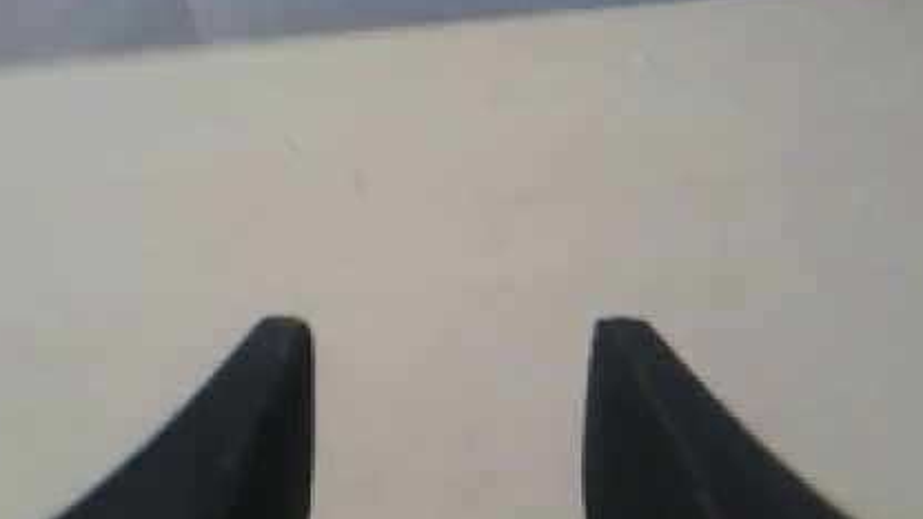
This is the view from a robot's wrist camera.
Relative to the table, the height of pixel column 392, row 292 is 0 centimeters.
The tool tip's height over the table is 20 centimeters.
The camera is 29 centimeters above the table.
